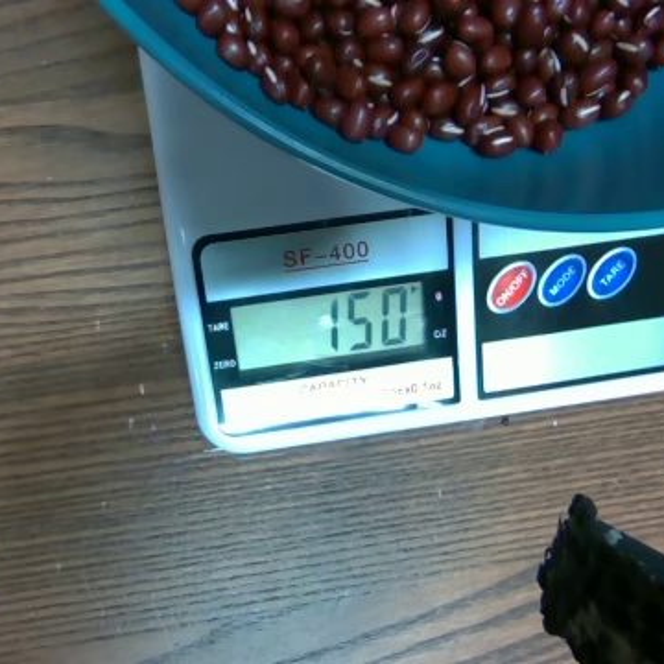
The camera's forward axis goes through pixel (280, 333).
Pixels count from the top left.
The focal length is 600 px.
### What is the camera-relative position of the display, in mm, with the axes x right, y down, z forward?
15, -2, 162

